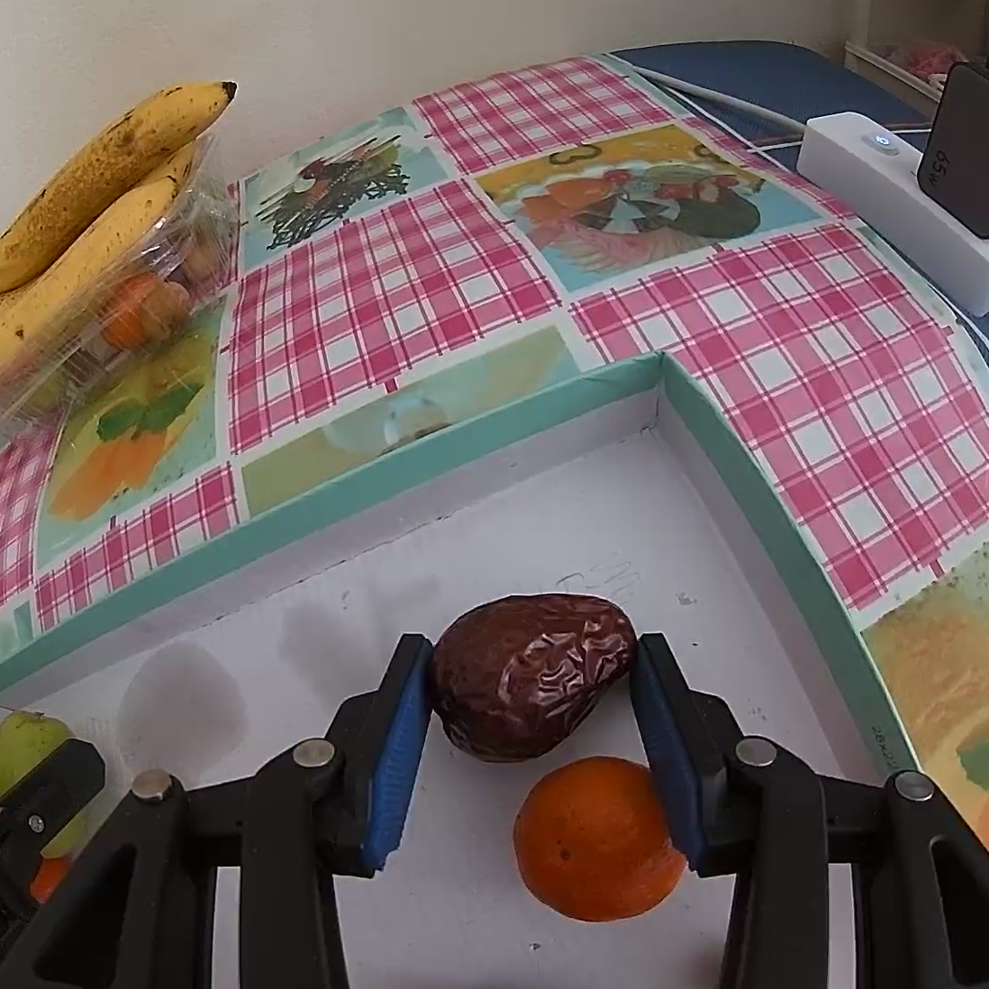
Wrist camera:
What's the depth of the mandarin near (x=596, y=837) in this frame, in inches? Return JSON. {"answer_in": 3.4}
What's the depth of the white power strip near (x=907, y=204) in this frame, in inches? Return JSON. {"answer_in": 6.3}
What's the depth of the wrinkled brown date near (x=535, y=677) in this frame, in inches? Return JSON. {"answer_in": 4.0}
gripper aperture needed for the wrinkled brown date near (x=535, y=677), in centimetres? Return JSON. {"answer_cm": 4.4}
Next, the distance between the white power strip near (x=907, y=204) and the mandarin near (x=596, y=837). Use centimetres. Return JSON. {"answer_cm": 24.3}
